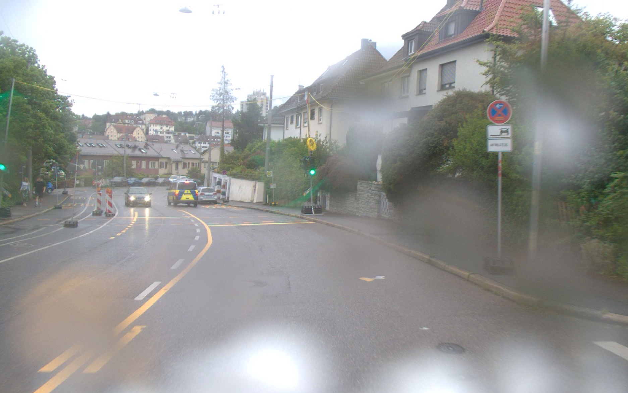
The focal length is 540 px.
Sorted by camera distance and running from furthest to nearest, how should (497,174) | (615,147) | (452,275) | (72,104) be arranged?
(72,104)
(497,174)
(615,147)
(452,275)

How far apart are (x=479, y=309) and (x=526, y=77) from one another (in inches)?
421

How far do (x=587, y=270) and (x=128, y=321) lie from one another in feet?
26.1

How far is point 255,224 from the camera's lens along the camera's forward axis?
77.6 feet

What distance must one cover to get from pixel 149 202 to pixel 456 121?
98.9 ft

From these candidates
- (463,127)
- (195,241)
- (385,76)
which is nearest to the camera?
(195,241)

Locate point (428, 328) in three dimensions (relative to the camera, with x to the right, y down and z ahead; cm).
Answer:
(130, 142, 613)

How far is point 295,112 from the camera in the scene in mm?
61335

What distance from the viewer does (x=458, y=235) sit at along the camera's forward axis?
16632 millimetres

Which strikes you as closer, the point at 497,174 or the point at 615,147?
the point at 615,147

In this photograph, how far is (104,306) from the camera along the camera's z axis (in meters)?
7.32

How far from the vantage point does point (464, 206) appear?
16784mm

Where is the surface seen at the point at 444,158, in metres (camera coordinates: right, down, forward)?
(4.44, -1.22, 18.41)

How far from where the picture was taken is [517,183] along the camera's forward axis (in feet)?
44.6

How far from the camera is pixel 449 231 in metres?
17.3

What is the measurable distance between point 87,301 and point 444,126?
44.5 feet

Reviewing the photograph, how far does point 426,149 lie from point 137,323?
44.1 ft

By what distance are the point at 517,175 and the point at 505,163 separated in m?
0.72

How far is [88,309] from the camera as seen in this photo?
7.06 meters

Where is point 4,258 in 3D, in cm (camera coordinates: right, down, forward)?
(-684, 131, 1211)

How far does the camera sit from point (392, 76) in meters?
35.5

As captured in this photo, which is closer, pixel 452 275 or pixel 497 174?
pixel 452 275

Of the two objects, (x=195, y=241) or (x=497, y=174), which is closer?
(x=497, y=174)
